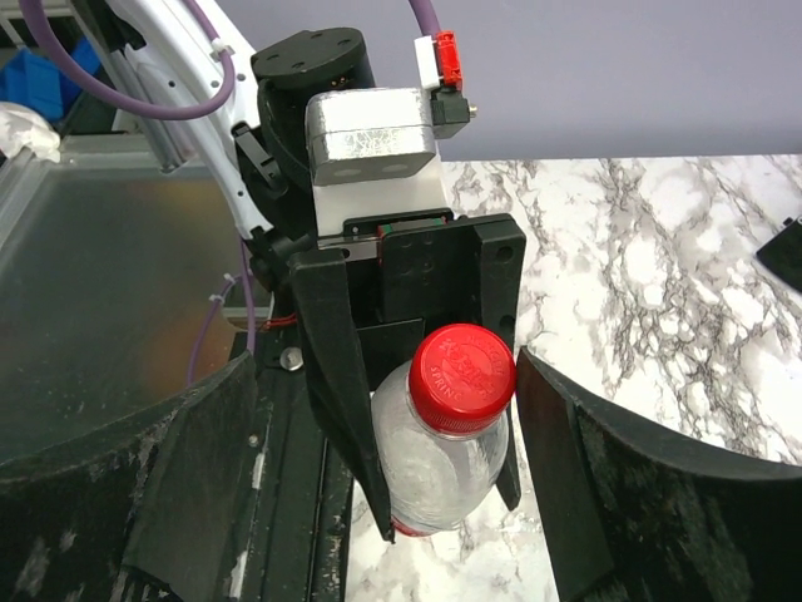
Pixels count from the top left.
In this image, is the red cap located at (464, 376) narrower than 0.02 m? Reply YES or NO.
NO

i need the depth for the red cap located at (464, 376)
5.6 in

